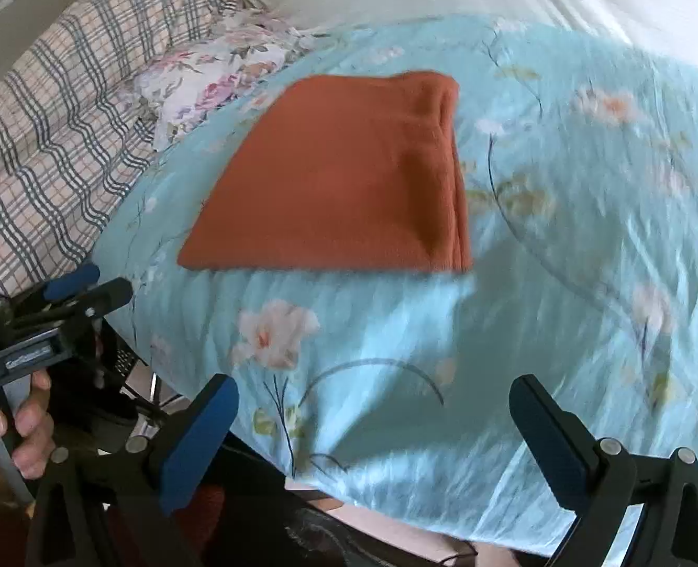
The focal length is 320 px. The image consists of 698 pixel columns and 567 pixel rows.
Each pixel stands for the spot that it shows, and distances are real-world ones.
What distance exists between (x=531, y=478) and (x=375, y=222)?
0.175 m

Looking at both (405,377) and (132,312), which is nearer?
(405,377)

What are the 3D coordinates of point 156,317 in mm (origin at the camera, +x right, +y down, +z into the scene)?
(-197, 34, 284)

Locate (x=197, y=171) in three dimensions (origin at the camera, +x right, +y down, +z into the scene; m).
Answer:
(-0.234, -0.170, 0.433)

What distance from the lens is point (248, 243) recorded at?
241mm

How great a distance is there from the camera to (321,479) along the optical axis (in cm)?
17.6

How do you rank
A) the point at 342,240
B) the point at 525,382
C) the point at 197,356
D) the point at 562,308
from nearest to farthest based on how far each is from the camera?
the point at 525,382, the point at 562,308, the point at 342,240, the point at 197,356

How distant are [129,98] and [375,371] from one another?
2.503 feet

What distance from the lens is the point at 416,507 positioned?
0.139m

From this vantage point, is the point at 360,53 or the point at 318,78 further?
the point at 360,53

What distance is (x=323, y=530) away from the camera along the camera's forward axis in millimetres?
360

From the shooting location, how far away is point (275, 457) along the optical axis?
202 mm

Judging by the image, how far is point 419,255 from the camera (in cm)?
18.5

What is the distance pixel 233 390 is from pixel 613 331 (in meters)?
0.175

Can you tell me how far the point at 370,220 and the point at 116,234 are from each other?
446mm

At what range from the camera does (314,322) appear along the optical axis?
0.209 meters

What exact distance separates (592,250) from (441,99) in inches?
7.93

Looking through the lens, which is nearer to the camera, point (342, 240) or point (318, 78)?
point (342, 240)

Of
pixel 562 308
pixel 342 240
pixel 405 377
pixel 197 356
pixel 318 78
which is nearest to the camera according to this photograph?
pixel 562 308

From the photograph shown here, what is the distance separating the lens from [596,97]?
0.260m

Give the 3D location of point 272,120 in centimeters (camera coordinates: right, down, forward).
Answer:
(-9.2, -18.9, 33.2)

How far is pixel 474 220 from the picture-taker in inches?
8.93

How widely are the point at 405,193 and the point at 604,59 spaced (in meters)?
0.451
